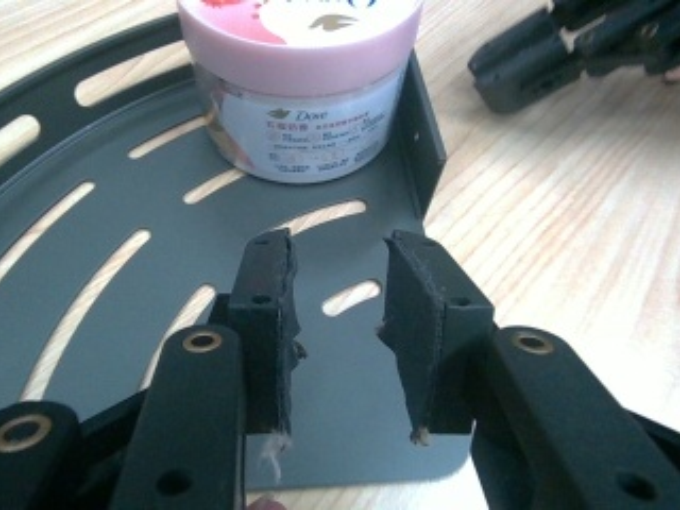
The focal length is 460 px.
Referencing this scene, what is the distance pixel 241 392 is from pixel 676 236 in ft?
0.726

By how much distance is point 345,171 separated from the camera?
0.206 m

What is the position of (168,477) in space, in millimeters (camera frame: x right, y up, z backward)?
(-19, -24, -49)

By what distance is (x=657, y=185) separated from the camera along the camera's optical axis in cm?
23.0

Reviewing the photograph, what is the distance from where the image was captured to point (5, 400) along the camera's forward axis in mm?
147

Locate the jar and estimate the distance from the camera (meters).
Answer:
[304,86], 0.161 meters

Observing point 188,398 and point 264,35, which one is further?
point 264,35

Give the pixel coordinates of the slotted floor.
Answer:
[5, 309]

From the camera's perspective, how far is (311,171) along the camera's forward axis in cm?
19.8

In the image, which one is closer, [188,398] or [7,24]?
[188,398]

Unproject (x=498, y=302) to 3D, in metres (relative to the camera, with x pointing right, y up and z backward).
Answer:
(0.062, -0.019, -0.188)

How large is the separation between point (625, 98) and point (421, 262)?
0.235 meters

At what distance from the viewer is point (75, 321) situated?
0.540 feet

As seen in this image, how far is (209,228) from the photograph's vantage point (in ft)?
0.629

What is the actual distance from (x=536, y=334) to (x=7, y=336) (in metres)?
0.176

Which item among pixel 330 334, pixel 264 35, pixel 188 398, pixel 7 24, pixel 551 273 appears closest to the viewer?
pixel 188 398

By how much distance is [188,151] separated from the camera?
213 millimetres

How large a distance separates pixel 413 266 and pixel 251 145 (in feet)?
0.394

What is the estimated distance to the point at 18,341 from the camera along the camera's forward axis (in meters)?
0.158
